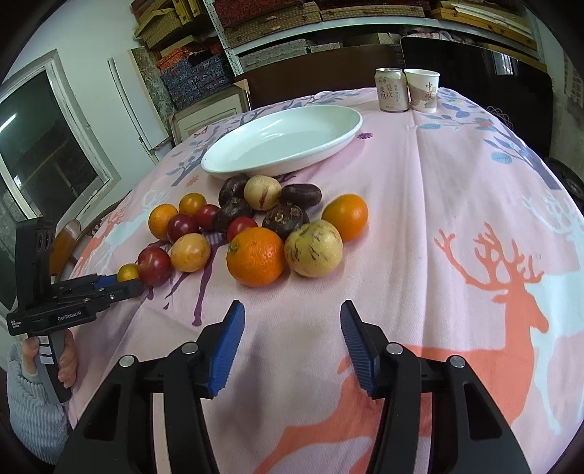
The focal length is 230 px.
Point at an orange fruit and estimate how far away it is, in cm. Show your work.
Location: (256, 262)
Opposite edges: (252, 227), (258, 286)
Span in pixels = sqrt((258 - 252)^2 + (286 - 227)^2) = 59 px
Physical span ≈ 4.3 cm
Depth = focal length * physical span / span in pixels = 230 * 4.3 / 59 = 16.8 cm
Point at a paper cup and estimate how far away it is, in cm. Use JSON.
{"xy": [422, 82], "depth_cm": 27.4}
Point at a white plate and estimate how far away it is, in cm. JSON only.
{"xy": [288, 140], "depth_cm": 34.3}
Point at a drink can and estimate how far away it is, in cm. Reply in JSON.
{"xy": [390, 79], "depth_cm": 30.2}
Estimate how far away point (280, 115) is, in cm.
39.8
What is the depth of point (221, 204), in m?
0.23
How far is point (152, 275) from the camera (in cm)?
18.8
